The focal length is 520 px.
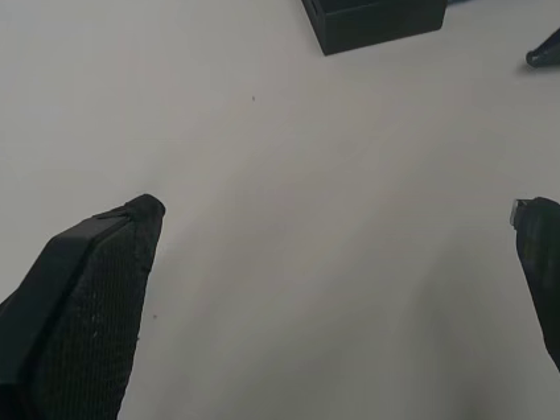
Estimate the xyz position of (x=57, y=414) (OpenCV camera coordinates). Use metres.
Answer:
(-0.026, 0.024, 0.064)

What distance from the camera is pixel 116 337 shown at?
81mm

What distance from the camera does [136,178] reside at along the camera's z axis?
0.510 ft

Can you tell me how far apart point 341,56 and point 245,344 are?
104 mm

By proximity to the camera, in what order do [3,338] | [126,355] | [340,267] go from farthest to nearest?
[340,267], [126,355], [3,338]

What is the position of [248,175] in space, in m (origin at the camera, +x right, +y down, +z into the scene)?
(-0.009, -0.011, 0.155)

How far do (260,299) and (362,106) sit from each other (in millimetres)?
72

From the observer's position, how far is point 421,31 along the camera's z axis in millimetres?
180

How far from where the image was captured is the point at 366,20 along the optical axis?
17.2 centimetres

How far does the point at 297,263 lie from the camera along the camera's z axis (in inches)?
5.55

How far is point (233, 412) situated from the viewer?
0.406ft

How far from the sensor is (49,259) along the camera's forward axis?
0.072 meters

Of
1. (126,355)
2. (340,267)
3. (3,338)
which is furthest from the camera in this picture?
(340,267)

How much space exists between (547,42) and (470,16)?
3.3 centimetres

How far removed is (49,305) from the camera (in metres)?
0.065

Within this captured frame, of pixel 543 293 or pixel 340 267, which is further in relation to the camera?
pixel 340 267

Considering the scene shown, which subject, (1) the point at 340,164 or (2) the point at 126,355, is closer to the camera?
(2) the point at 126,355

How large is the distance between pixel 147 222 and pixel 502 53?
139mm

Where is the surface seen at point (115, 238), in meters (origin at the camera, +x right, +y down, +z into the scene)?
(-0.025, 0.004, 0.081)

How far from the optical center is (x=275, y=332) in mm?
133

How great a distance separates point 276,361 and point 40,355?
7.6 cm

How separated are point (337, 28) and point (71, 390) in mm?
141

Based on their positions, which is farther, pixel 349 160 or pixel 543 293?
pixel 349 160
